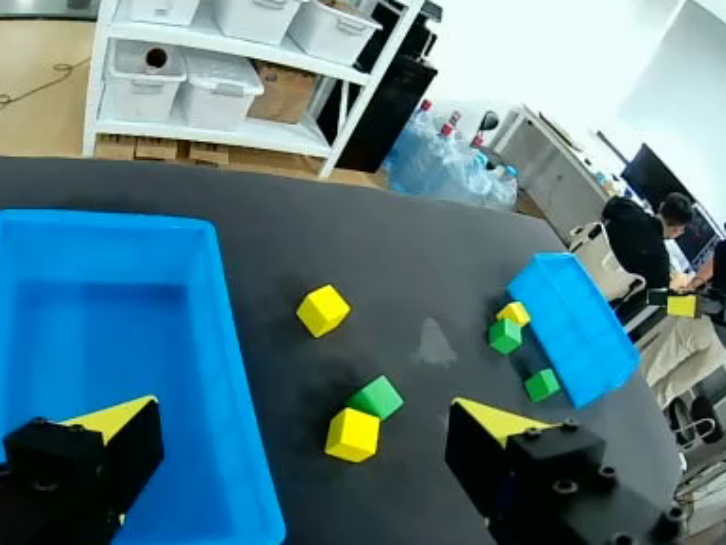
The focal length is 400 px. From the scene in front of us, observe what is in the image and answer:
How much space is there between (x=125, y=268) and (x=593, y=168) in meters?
3.025

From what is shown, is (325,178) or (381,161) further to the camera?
(381,161)

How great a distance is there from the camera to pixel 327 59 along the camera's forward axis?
4.678ft

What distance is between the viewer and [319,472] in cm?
27.2

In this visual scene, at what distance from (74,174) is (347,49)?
138.2 cm

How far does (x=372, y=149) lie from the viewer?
2.008m

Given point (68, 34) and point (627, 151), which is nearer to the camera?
point (68, 34)

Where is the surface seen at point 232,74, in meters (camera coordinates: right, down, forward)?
(-0.487, -0.776, 1.350)

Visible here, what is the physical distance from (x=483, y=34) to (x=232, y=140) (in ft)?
5.869

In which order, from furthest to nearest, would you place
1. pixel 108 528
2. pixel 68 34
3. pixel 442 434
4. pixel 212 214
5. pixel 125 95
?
pixel 68 34 → pixel 125 95 → pixel 212 214 → pixel 442 434 → pixel 108 528

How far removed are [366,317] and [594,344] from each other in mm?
455

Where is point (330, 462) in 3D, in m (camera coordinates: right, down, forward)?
(-0.021, 0.148, 0.283)

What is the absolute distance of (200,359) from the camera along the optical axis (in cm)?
26.9

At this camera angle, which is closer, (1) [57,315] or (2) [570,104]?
(1) [57,315]

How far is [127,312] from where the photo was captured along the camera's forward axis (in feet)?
0.881

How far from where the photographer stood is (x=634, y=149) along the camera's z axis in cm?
302.4

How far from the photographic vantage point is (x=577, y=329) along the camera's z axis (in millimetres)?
486

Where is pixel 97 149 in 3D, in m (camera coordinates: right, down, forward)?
(-1.012, -0.477, 1.229)

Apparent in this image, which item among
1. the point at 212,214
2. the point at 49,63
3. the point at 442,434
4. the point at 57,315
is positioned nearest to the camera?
the point at 57,315

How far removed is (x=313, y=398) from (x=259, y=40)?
4.492 feet

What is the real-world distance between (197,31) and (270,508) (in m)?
1.422

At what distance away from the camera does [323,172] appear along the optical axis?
6.044 feet

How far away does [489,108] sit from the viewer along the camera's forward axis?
2.655m
